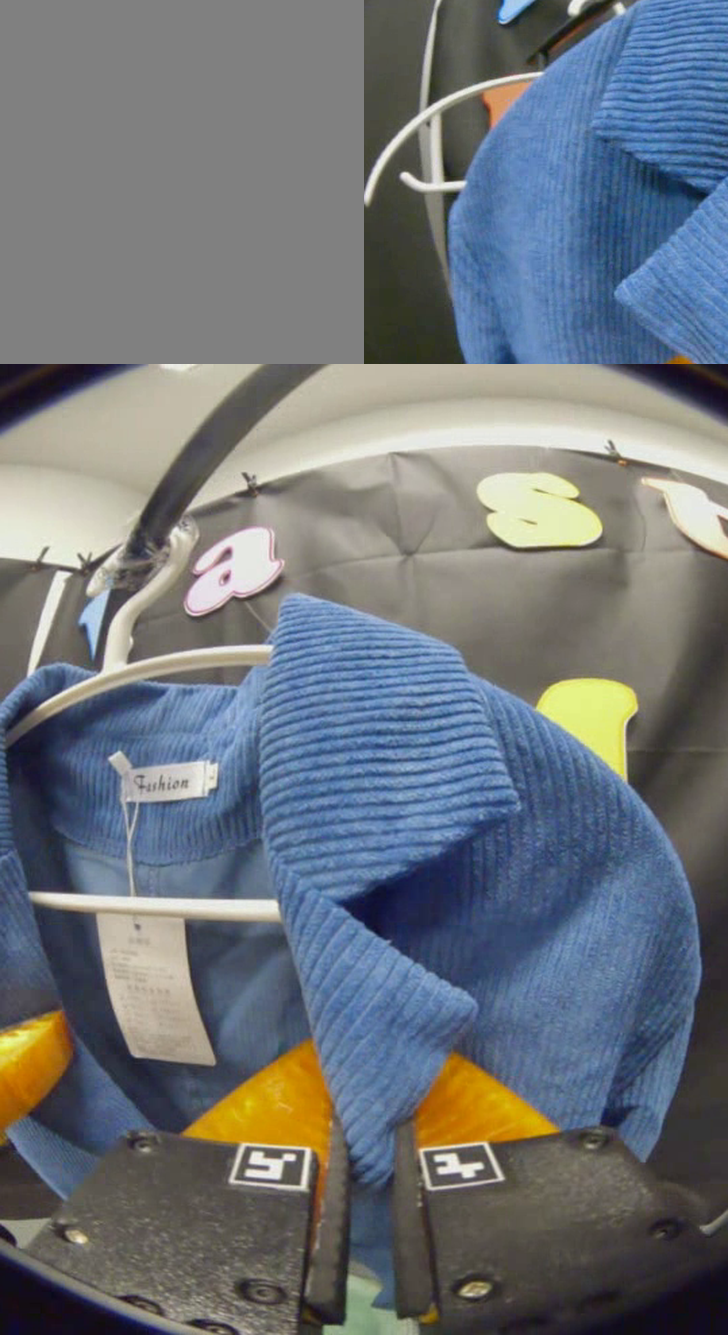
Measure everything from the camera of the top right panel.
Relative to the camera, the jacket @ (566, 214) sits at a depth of 4.9 in.
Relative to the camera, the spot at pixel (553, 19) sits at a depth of 26.8 in.
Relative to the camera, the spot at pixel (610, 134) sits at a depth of 4.5 in.
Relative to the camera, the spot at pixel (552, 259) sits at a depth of 5.0 in.
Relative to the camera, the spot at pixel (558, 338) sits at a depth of 5.0 in.
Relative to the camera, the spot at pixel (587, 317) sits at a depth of 4.8 in.
